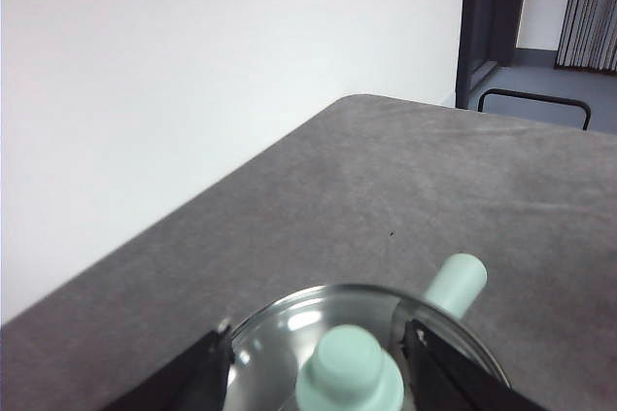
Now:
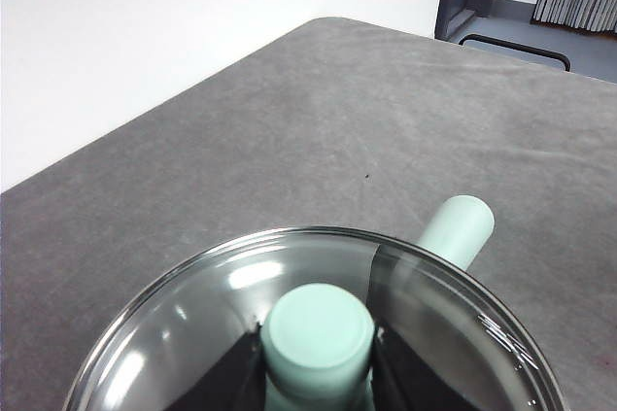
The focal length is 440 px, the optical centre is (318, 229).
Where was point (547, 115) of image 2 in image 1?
[552, 170]
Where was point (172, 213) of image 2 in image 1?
[231, 272]
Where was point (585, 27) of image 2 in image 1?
[610, 68]
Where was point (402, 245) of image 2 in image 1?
[409, 296]
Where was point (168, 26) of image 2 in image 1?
[223, 119]
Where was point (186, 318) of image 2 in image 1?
[260, 349]
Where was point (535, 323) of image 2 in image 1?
[540, 356]
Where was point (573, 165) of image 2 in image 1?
[576, 216]
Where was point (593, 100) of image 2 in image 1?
[595, 154]
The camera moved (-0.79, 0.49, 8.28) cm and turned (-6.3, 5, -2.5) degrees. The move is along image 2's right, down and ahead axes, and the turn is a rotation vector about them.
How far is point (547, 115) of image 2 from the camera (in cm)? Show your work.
Match in image 1: (552, 170)
Lens distortion: small
Without the rotation = (552, 170) rotated by (6.3, -5, 2.5) degrees = (512, 133)
Parallax in x = 512 - 547 = -35 px
Pixels from centre = 512 - 318 = 194 px
Depth = (focal length * move right - pixels from centre * move ahead) / parallax = (440 * (-0.79) - 194 * 8.28) / (-35) = (-347.6 - 1606.32) / (-35) = -1953.92 / (-35) = 55.8 cm
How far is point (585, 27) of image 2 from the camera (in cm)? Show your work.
Match in image 1: (610, 68)
Lens distortion: small
Without the rotation = (610, 68) rotated by (6.3, -5, 2.5) degrees = (577, 33)
Parallax in x = 577 - 585 = -8 px, too small to triangulate
Depth ~ 275.2 cm
